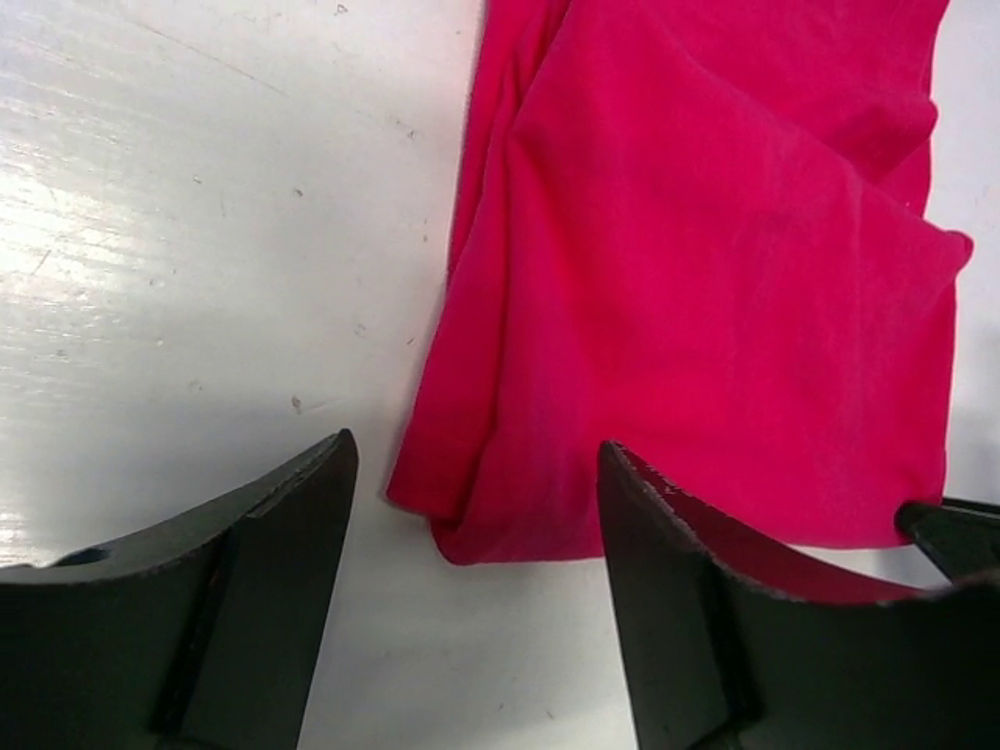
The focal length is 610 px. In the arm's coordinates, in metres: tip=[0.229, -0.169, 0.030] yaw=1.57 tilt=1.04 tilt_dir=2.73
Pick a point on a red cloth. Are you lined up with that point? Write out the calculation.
Red cloth: at (699, 272)
Spot straight below the gripper: (454, 448)
Error right in the picture ≈ 0.080 m
Error up in the picture ≈ 0.054 m
Picture right, in the arm's axes = (cos(yaw), sin(yaw)) = (cos(1.57), sin(1.57)) = (0.001, 1.000)
Picture up, in the arm's axes = (-sin(yaw), cos(yaw)) = (-1.000, 0.001)
Move = error right × picture right + error up × picture up = 0.080 × (0.001, 1.000) + 0.054 × (-1.000, 0.001) = (-0.054, 0.080) m
Target = tip + move = (0.229, -0.169) + (-0.054, 0.080) = (0.175, -0.089) m
Length of the move = √((-0.054)² + 0.080²) = 0.097 m
Lined up (within 0.02 m)? 0.097 ≥ 0.02, so no
